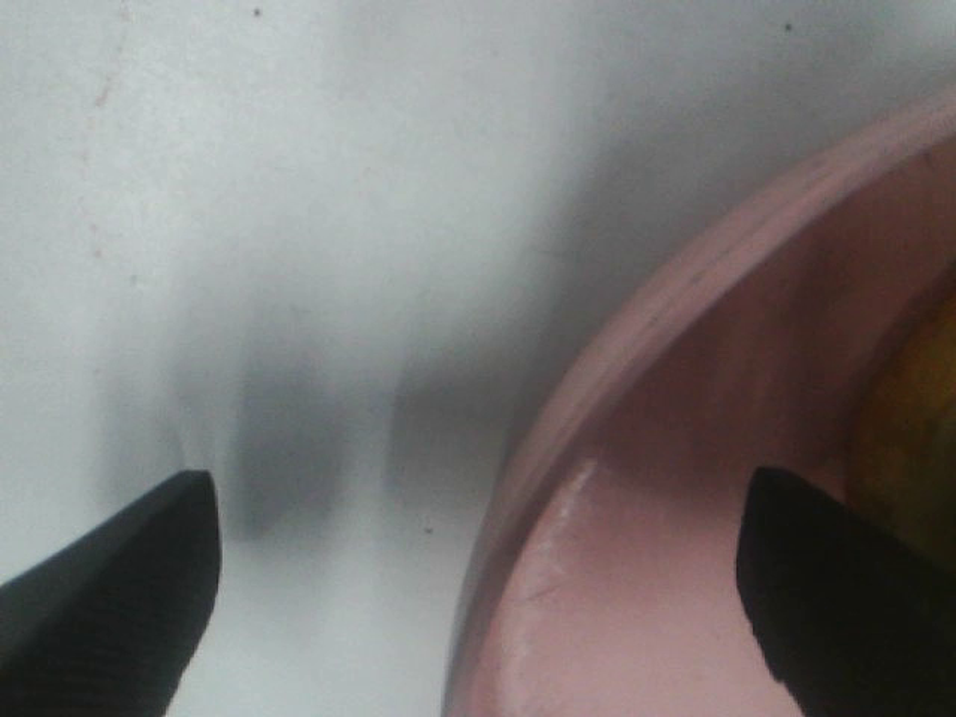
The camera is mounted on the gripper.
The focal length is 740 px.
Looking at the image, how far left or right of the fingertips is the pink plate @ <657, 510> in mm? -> From here, 31 mm right.
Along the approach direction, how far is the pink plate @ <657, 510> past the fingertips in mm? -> The pink plate @ <657, 510>: 7 mm.
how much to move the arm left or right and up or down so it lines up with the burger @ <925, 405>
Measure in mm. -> Translate 67 mm right and 21 mm up.
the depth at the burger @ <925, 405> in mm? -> About 113 mm from the camera.
